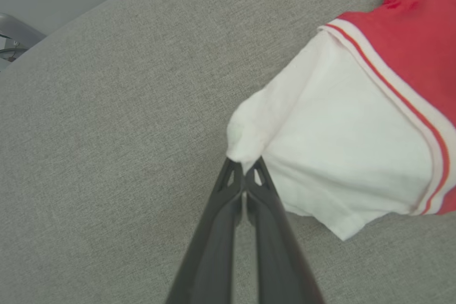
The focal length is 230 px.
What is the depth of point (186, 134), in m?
0.174
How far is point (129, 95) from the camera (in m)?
0.185
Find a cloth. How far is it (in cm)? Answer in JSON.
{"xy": [445, 46], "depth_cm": 14.8}
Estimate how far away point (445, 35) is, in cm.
14.9
